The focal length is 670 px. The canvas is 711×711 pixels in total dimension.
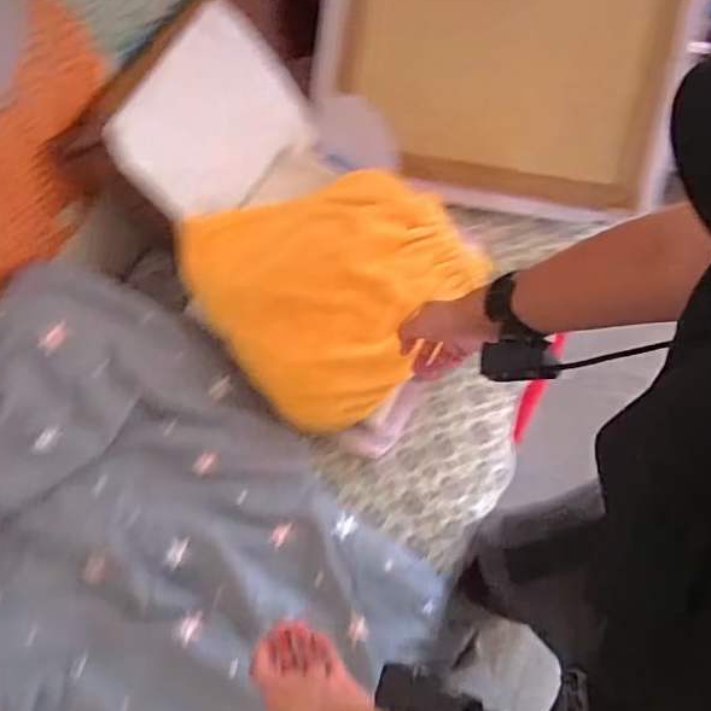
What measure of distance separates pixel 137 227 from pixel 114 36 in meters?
0.266

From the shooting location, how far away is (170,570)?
879mm

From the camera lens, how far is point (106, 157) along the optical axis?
0.901m

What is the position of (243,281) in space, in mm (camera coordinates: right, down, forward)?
(-155, -106, 925)

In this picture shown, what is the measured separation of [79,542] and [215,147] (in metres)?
0.571

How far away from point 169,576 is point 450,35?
0.929 metres

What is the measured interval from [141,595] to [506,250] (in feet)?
2.412

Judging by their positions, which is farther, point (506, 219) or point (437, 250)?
point (506, 219)

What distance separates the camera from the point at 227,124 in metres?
0.981

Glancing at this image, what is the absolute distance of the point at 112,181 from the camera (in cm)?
93.3

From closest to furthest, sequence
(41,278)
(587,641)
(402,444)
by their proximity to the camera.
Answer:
(587,641), (41,278), (402,444)

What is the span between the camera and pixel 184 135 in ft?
3.090

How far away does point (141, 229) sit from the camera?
3.228ft

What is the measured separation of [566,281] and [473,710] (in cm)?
30.3

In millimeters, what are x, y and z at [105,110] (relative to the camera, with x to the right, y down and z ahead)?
(-333, -329, 861)

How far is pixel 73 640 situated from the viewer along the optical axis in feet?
2.786

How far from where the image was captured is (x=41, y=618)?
0.843m

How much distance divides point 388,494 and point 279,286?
13.09 inches

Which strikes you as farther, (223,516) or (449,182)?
(449,182)

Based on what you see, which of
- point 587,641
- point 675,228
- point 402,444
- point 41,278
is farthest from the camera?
point 402,444

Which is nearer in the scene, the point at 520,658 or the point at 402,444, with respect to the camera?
the point at 402,444

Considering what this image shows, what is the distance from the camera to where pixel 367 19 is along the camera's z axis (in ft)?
3.516

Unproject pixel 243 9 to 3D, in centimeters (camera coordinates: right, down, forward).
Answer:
(-17.0, -53.0, 97.4)
